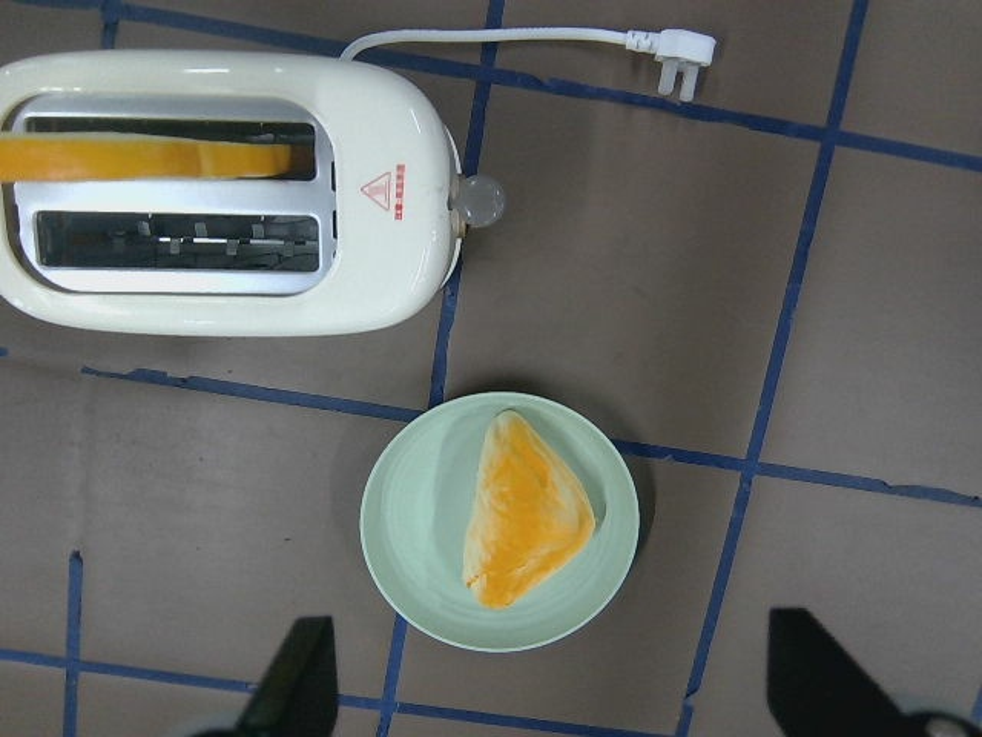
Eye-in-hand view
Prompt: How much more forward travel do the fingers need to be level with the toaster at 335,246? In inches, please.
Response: Around 7.0 in

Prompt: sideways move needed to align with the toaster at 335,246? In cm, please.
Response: Left by 8.7 cm

